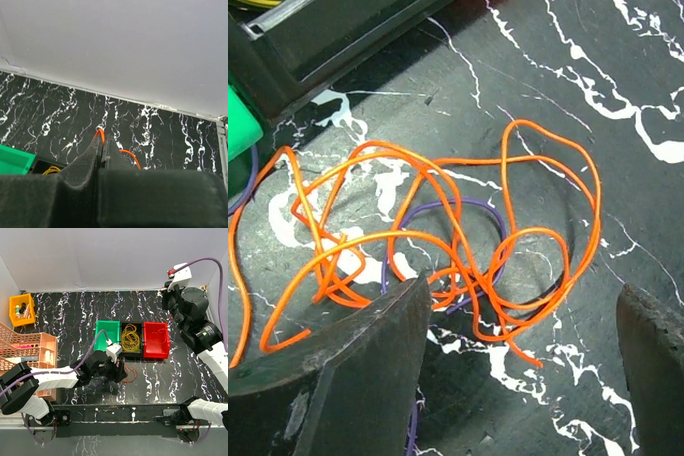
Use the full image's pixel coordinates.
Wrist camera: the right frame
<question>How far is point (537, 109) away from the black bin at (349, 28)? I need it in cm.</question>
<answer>9.0 centimetres</answer>
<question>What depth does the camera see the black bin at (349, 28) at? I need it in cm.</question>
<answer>15.9 centimetres</answer>
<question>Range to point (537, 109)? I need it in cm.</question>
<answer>21.1 centimetres</answer>
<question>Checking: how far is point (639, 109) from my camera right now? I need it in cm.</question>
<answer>22.4 centimetres</answer>
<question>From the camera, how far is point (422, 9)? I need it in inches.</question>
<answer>6.7 inches</answer>
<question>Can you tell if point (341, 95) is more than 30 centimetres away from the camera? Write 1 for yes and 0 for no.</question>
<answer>0</answer>
